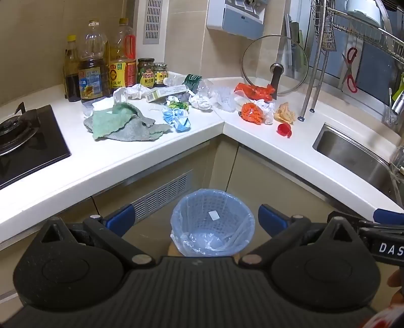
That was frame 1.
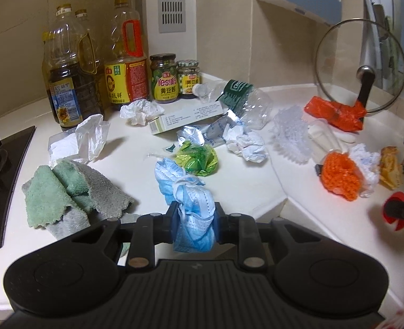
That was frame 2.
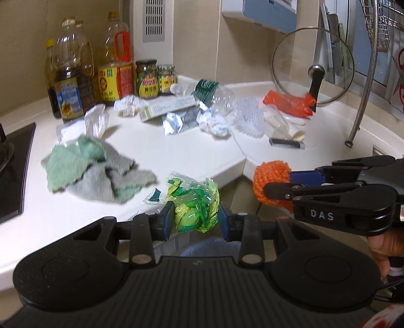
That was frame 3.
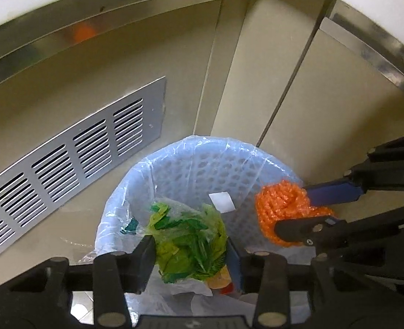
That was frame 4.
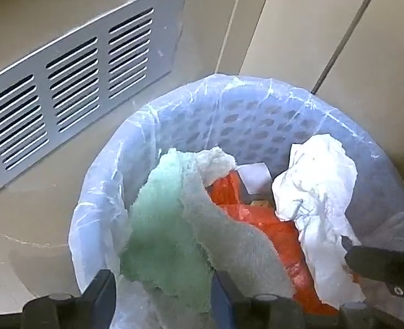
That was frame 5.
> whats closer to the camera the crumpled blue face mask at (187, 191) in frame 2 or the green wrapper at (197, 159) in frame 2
crumpled blue face mask
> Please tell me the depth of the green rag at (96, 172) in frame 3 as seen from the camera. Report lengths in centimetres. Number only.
22.1
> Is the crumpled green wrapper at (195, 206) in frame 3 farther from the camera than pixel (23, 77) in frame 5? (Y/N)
N
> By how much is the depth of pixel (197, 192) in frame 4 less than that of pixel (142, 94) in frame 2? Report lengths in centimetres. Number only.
7.1
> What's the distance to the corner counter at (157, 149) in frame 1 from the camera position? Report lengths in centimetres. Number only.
36.3
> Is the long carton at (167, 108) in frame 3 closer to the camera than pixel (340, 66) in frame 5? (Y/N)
N
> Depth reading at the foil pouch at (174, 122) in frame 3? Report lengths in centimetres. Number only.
38.3
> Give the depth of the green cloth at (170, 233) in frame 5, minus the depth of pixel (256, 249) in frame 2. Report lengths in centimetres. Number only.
20.2
